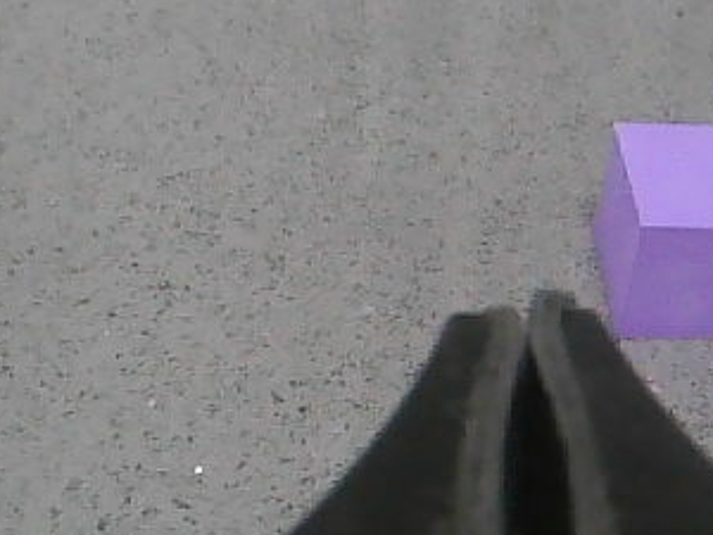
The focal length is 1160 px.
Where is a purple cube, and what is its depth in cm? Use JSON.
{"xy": [699, 229], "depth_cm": 41.7}
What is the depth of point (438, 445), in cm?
8.9
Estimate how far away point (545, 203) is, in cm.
50.9
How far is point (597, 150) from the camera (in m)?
0.542
